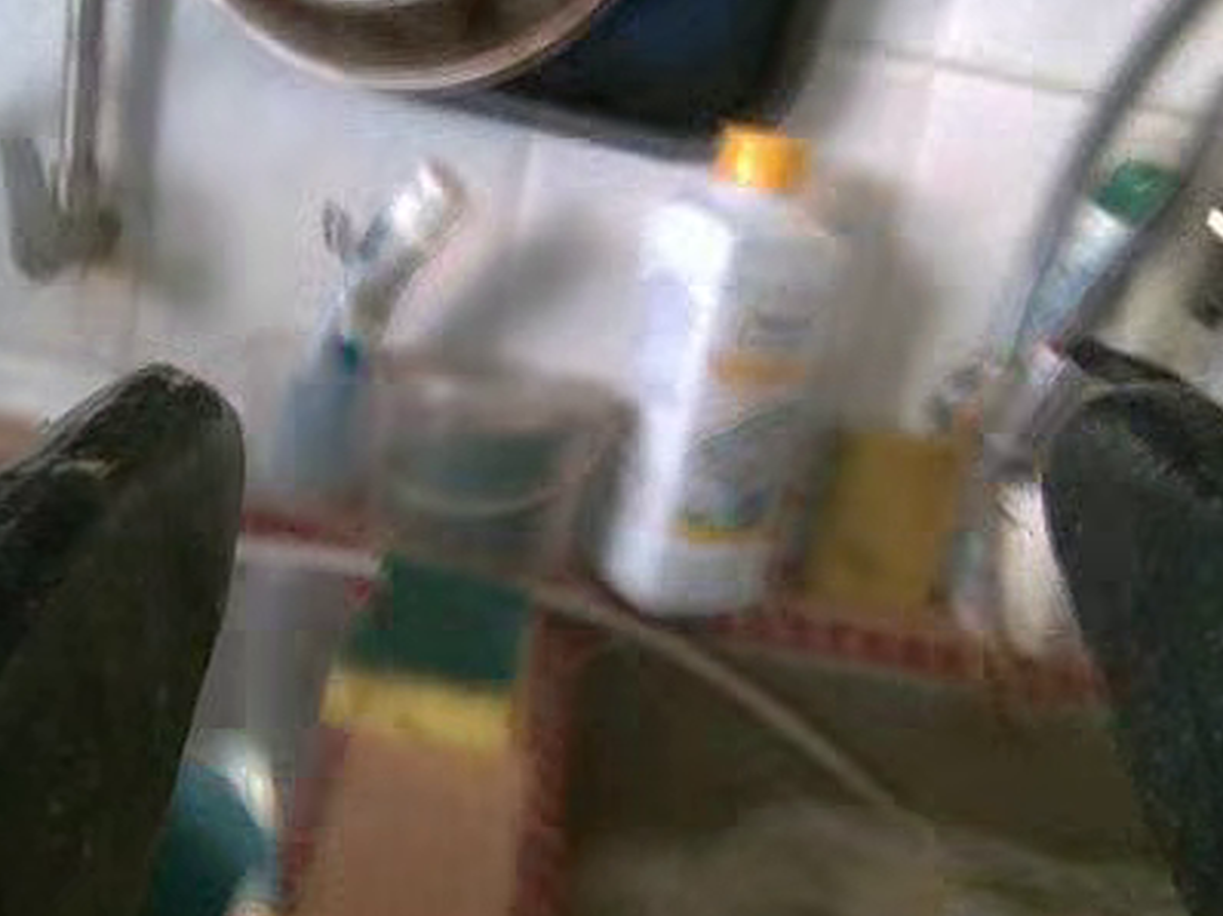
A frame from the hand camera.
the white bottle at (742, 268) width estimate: 8.0 cm
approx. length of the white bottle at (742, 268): 22.8 cm
